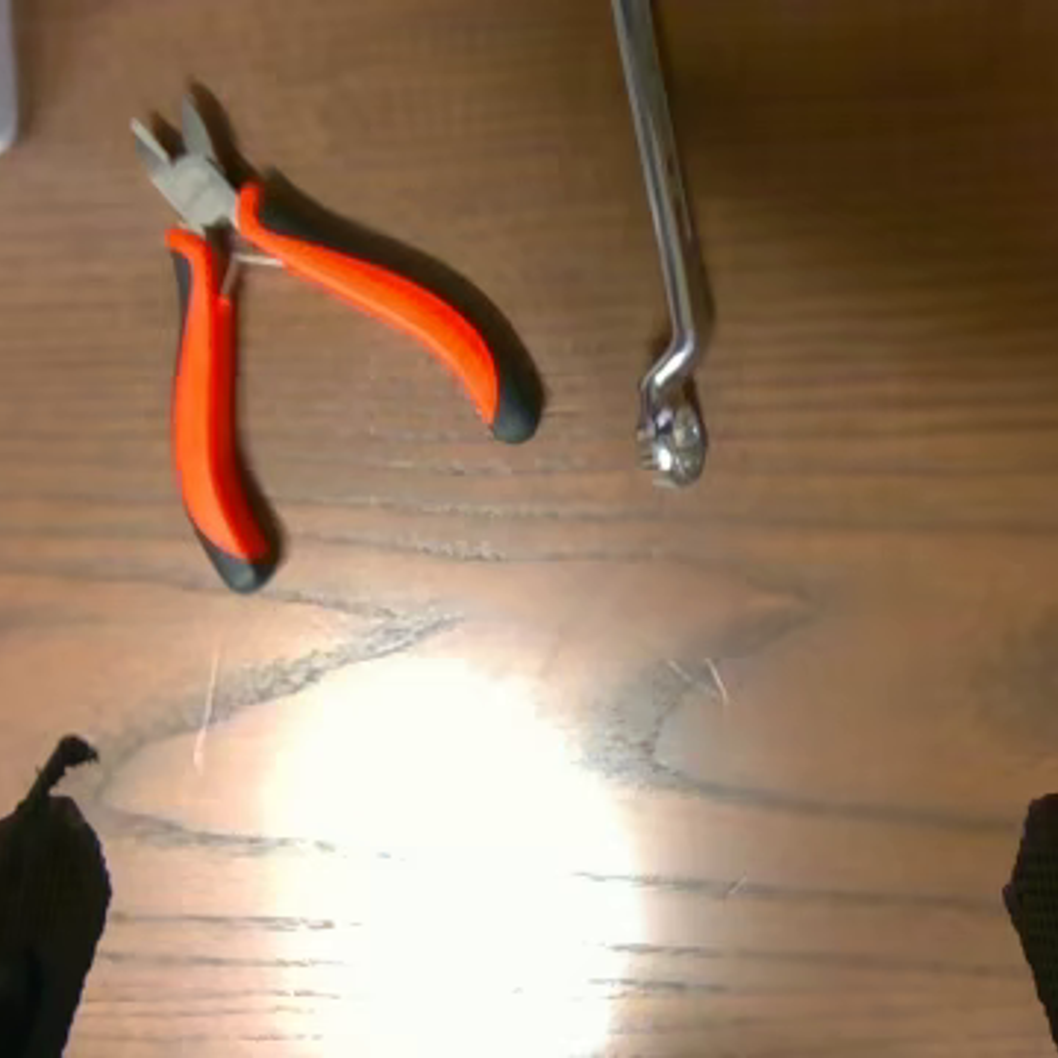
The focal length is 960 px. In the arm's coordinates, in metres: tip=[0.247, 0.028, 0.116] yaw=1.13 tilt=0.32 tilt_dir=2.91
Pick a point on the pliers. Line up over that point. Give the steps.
Pliers: pixel (248, 216)
Going straight down, the gripper lands at: (591, 611)
Offset right in the image ≈ -0.074 m
Offset up in the image ≈ 0.088 m
Image right, in the arm's axes = (cos(yaw), sin(yaw)) = (cos(1.13), sin(1.13)) = (0.427, 0.904)
Image up, in the arm's axes = (-sin(yaw), cos(yaw)) = (-0.904, 0.427)
Move = offset right × image right + offset up × image up = -0.074 × (0.427, 0.904) + 0.088 × (-0.904, 0.427) = (-0.111, -0.029) m
Goal = tip + move = (0.247, 0.028) + (-0.111, -0.029) = (0.136, -0.001) m
Distance to move = √((-0.111)² + (-0.029)²) = 0.115 m
Lined up to begin with (within 0.02 m)? 0.115 ≥ 0.02, so no
